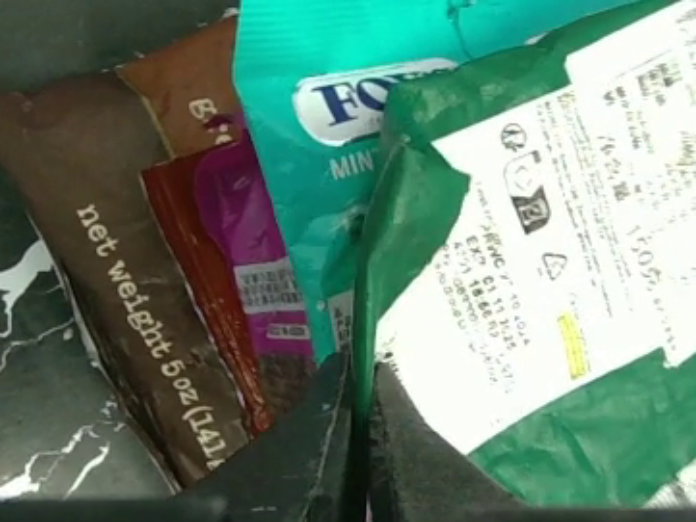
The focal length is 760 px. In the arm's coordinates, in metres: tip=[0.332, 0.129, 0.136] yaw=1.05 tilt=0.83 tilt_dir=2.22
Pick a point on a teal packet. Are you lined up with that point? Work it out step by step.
Teal packet: pixel (324, 85)
Spot straight below the gripper: (292, 337)
Offset right in the image: about -0.004 m
Offset up in the image: about 0.057 m
Image right, in the arm's axes = (cos(yaw), sin(yaw)) = (cos(1.05), sin(1.05)) = (0.498, 0.867)
Image up, in the arm's axes = (-sin(yaw), cos(yaw)) = (-0.867, 0.498)
Move = offset right * image right + offset up * image up = -0.004 * (0.498, 0.867) + 0.057 * (-0.867, 0.498) = (-0.051, 0.025) m
New position = tip + move = (0.332, 0.129) + (-0.051, 0.025) = (0.281, 0.154) m
Length of the move = sqrt((-0.051)^2 + 0.025^2) = 0.057 m
Lined up (within 0.02 m)? 0.057 >= 0.02, so no
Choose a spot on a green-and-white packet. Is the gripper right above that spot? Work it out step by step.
Green-and-white packet: pixel (631, 220)
Spot straight below the gripper: (292, 337)
Offset right in the image: about 0.068 m
Offset up in the image: about 0.030 m
Image right, in the arm's axes = (cos(yaw), sin(yaw)) = (cos(1.05), sin(1.05)) = (0.498, 0.867)
Image up, in the arm's axes = (-sin(yaw), cos(yaw)) = (-0.867, 0.498)
Move = offset right * image right + offset up * image up = 0.068 * (0.498, 0.867) + 0.030 * (-0.867, 0.498) = (0.008, 0.074) m
New position = tip + move = (0.332, 0.129) + (0.008, 0.074) = (0.340, 0.203) m
Length of the move = sqrt(0.008^2 + 0.074^2) = 0.074 m
Lined up (within 0.02 m)? 0.074 >= 0.02, so no
